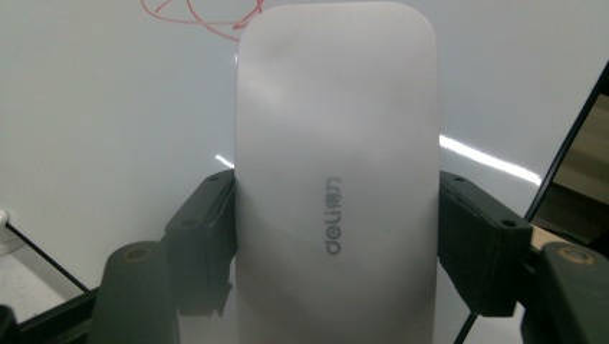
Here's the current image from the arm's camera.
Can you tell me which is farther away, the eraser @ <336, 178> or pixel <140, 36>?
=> pixel <140, 36>
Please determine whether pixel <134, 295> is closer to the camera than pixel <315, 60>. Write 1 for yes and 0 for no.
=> 1
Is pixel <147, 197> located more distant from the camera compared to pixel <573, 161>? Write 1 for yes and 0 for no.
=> 0
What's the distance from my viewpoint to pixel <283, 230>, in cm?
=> 8.8 cm
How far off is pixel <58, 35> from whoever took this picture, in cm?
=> 22.2 cm
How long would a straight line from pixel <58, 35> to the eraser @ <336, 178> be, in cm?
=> 25.0 cm
